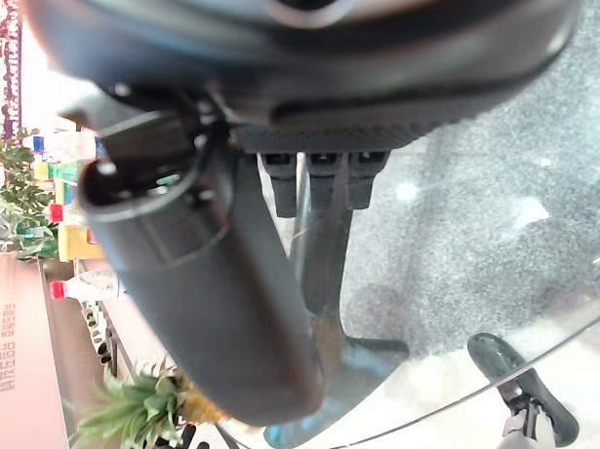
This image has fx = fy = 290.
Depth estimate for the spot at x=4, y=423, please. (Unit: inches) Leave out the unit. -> 38
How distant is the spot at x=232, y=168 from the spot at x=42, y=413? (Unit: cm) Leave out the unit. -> 155
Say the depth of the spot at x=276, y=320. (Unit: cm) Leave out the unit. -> 7
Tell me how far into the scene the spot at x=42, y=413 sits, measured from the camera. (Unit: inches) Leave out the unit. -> 41
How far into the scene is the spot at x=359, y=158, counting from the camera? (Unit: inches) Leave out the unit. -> 4
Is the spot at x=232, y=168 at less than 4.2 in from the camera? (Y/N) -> Y
